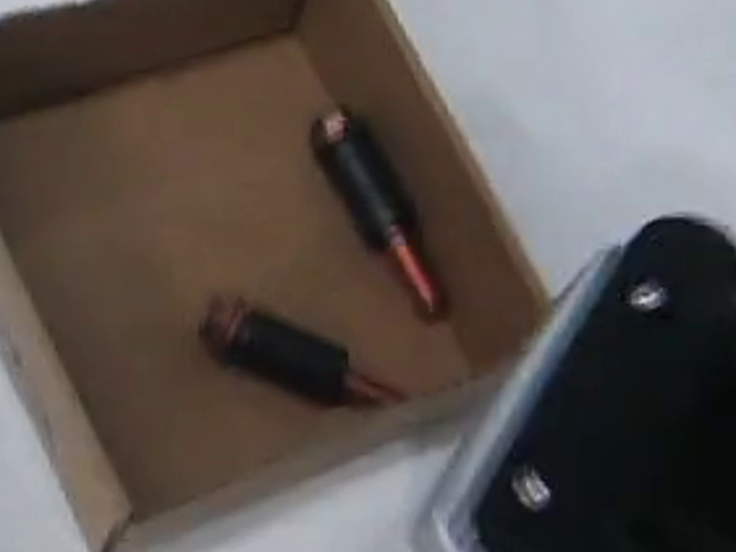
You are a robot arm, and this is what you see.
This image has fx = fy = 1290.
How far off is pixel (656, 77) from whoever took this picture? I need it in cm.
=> 51.4 centimeters
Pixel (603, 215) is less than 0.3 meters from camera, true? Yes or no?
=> no
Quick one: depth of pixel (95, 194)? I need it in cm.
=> 42.0 centimeters
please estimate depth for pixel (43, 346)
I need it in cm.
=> 33.0 centimeters
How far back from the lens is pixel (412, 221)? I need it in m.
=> 0.428 meters
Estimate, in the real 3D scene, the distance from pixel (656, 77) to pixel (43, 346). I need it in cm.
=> 28.3 centimeters
